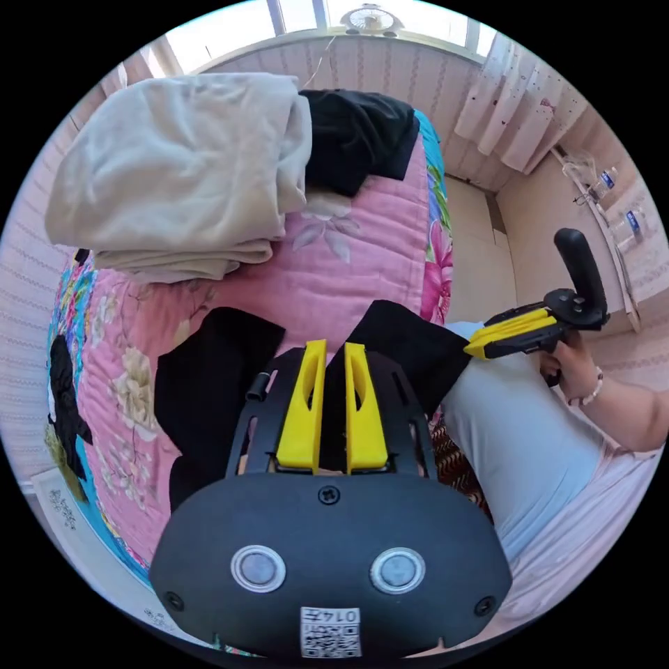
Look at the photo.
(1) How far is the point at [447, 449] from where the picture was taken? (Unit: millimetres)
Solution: Its depth is about 507 millimetres.
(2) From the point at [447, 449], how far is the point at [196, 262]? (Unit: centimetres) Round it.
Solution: My estimate is 76 centimetres.
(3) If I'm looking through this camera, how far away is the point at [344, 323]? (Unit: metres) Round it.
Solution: Depth: 0.28 metres.
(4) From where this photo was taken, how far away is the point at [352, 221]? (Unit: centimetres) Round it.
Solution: Estimated at 30 centimetres.
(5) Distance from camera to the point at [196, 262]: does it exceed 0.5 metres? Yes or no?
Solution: no
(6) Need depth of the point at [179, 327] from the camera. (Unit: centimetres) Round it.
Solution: Close to 29 centimetres.
